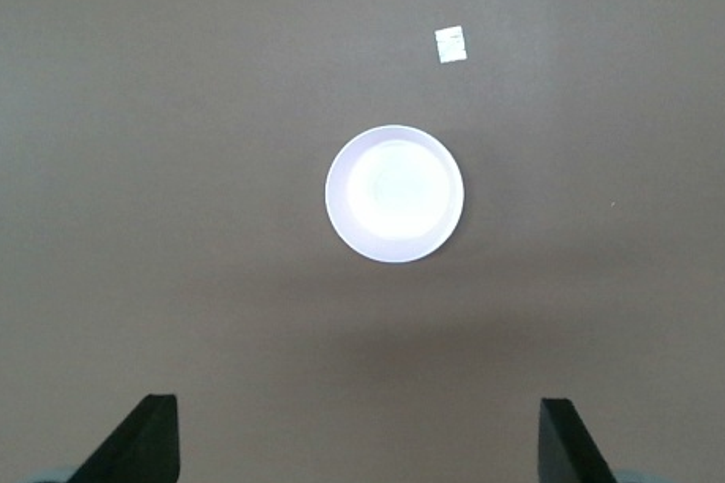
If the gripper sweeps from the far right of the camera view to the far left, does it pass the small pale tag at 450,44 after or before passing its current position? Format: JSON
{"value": "before"}
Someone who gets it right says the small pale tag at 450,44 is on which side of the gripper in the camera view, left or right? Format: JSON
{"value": "right"}
